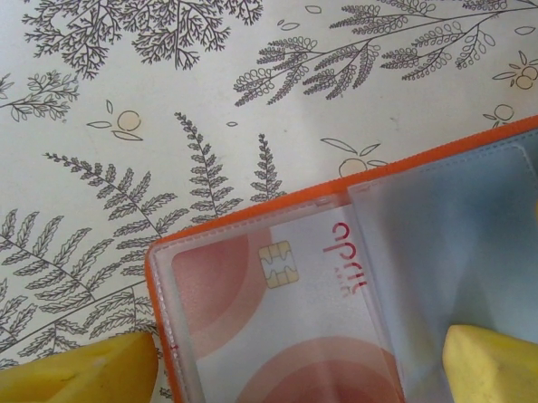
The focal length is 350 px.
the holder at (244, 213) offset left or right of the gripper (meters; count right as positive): -0.016
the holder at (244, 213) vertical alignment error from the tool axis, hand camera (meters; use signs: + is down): -0.027
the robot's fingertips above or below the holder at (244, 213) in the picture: below
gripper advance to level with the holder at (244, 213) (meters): 0.026
